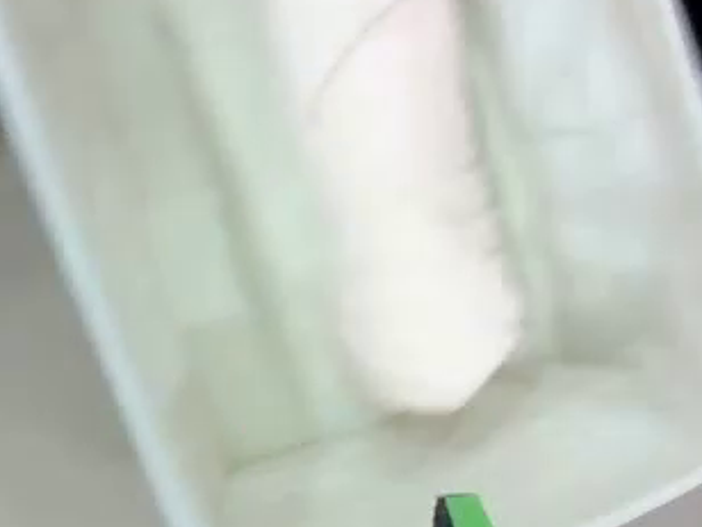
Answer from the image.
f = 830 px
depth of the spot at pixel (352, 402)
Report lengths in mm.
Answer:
~382 millimetres
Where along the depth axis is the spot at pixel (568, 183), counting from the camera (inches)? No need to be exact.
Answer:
~15 inches
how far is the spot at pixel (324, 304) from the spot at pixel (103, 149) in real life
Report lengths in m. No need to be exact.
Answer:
~0.12 metres
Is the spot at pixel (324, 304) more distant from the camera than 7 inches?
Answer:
Yes
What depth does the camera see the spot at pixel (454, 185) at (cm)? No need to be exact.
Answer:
~32 centimetres
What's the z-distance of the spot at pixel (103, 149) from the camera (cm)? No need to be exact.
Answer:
~32 centimetres
